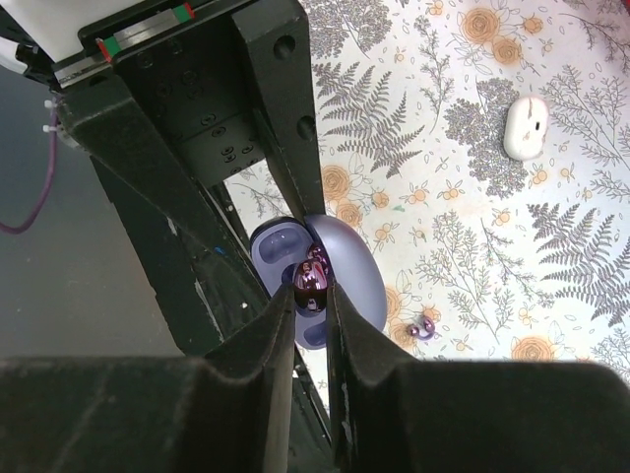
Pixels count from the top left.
Question: How wide is the shiny purple earbud located at [309, 281], for grasping purposes? Use centimeters.
Answer: 1.2 centimeters

Question: What distance separates the shiny purple earbud located at [309, 281] from the camera? Use centimeters.
Answer: 13.4 centimeters

